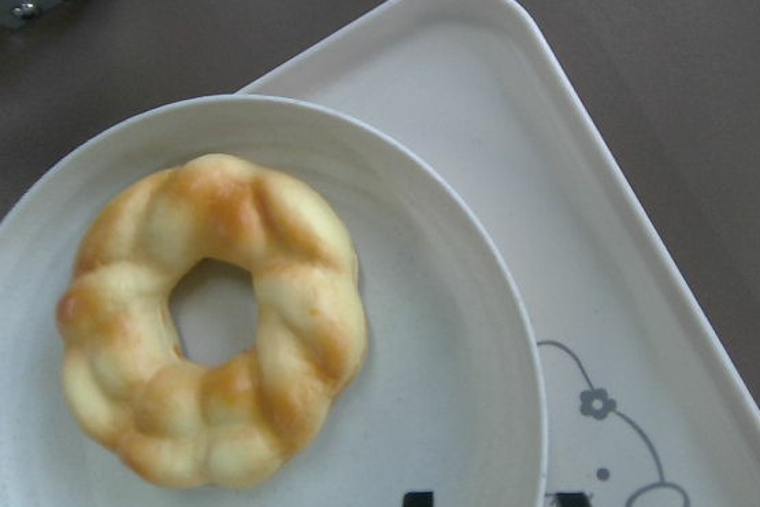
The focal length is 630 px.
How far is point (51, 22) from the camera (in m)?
0.258
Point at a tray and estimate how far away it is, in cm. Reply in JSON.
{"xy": [448, 67], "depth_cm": 21.4}
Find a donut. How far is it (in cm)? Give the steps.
Position in the image: (189, 424)
Endpoints: (120, 457), (301, 181)
Size in the image = sqrt((301 - 120)^2 + (457 - 181)^2) = 330 px
Actual size ≈ 9.5 cm
Distance = focal length * actual size / size in the image = 630 * 9.5 / 330 = 18.1 cm
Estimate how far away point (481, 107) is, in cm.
21.0
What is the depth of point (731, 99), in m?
0.195
